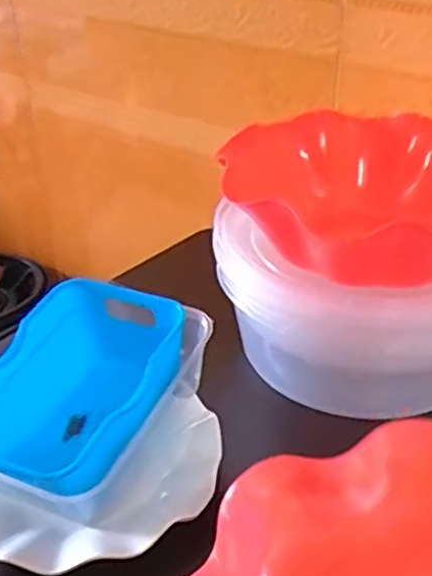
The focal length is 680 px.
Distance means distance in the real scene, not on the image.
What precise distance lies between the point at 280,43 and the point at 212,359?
12.07 inches

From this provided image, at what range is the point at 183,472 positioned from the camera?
17.71 inches

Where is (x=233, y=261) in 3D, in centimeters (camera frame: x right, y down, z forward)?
(1.5, -1.9, 53.9)

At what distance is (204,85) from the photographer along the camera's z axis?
0.76 metres

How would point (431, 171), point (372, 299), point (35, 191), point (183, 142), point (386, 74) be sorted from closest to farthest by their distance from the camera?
point (372, 299) < point (431, 171) < point (386, 74) < point (183, 142) < point (35, 191)

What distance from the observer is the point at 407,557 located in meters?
0.22

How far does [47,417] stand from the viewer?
1.556 ft

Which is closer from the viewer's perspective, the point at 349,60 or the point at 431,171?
the point at 431,171

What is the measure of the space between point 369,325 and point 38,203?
83.0 cm

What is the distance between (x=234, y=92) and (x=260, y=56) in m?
0.05

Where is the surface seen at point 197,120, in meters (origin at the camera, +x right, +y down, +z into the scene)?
(-0.019, -0.184, 0.800)

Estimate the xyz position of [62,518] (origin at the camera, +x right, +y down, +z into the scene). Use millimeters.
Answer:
(-96, 145, 418)

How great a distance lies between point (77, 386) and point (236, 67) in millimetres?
381

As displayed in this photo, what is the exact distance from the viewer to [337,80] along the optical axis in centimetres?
64.7

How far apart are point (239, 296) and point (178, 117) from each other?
1.180ft

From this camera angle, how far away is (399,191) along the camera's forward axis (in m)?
0.57

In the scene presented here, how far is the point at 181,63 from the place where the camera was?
30.13 inches

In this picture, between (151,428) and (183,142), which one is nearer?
(151,428)

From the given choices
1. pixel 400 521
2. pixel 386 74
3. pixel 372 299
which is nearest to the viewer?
pixel 400 521

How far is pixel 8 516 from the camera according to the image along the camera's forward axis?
0.42 meters

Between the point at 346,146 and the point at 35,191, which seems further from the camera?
the point at 35,191

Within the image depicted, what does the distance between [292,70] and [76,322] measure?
336 mm

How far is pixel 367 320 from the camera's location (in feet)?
1.47
